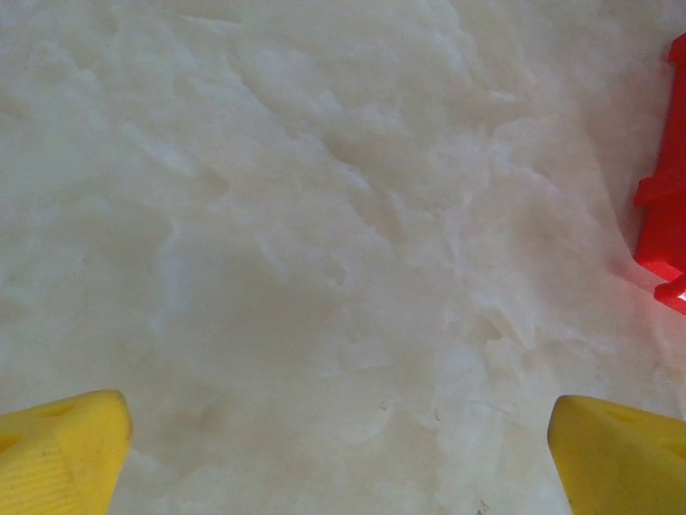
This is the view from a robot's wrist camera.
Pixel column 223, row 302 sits 147 mm from the camera.
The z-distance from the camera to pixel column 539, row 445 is 165 mm.
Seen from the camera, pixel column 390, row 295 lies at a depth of 163 mm.
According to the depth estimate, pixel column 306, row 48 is 174 mm from the camera.
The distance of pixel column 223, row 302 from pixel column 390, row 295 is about 62 mm.
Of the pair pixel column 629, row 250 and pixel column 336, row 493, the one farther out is pixel column 629, row 250.
